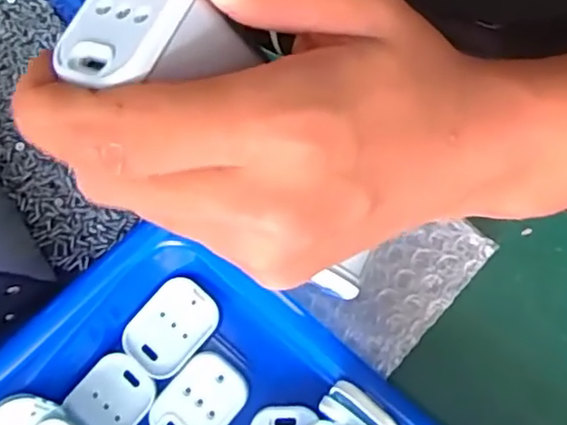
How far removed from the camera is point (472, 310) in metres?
0.268

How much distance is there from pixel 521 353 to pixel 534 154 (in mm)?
108

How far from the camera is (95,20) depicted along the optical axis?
15.8 centimetres

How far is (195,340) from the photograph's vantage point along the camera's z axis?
0.905 feet

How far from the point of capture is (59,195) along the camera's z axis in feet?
0.967

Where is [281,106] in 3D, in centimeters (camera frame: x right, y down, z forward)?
(0.0, -2.5, 14.4)

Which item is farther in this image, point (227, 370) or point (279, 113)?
point (227, 370)

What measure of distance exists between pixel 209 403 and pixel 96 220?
9.5 cm

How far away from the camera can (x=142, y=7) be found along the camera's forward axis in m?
0.152

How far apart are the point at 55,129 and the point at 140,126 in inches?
0.78

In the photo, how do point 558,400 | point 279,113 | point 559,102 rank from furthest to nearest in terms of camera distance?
1. point 558,400
2. point 559,102
3. point 279,113

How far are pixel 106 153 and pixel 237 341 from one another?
0.148 m

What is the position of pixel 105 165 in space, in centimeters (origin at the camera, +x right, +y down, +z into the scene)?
(-4.0, -1.1, 14.5)

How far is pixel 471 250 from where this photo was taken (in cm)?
26.5

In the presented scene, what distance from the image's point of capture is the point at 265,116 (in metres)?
0.143

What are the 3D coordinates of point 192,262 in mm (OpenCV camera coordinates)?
(-39, 21, 279)

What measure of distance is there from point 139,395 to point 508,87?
0.195 m

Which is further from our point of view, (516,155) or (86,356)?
(86,356)

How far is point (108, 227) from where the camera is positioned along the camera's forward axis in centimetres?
28.8

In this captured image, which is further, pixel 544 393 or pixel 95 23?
pixel 544 393

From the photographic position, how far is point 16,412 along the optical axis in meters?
0.260

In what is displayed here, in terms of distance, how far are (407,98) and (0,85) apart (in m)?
0.224

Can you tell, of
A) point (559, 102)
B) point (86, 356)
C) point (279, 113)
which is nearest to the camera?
point (279, 113)
